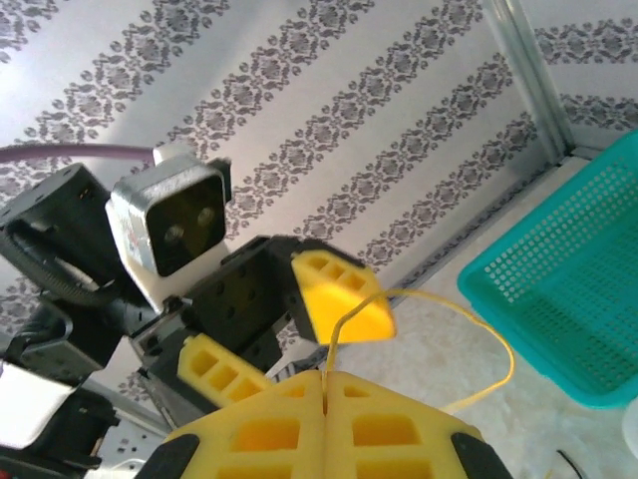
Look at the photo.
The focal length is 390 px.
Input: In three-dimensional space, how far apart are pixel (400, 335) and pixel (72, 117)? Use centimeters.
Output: The distance is about 64.2 centimeters.
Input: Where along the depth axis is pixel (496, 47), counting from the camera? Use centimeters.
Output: Depth: 68.8 centimeters.
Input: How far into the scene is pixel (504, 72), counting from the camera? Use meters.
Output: The camera is 0.712 meters from pixel (504, 72).
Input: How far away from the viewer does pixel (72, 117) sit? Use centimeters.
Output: 57.1 centimeters from the camera.
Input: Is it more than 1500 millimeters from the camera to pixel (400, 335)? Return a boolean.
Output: false
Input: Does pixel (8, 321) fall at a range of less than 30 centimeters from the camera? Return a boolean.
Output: false
